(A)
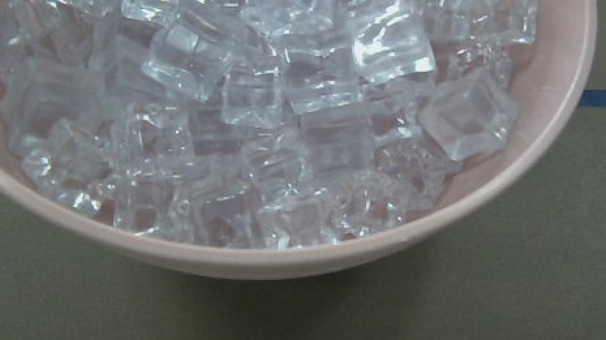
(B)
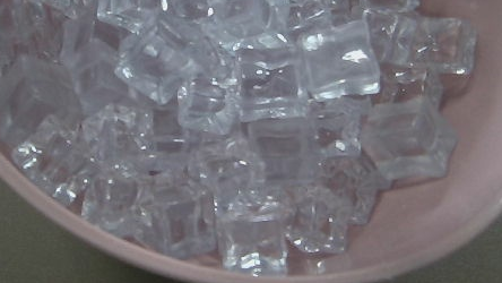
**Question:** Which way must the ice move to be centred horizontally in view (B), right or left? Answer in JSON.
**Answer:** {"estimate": "left"}

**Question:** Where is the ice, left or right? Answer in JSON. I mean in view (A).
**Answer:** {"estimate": "right"}

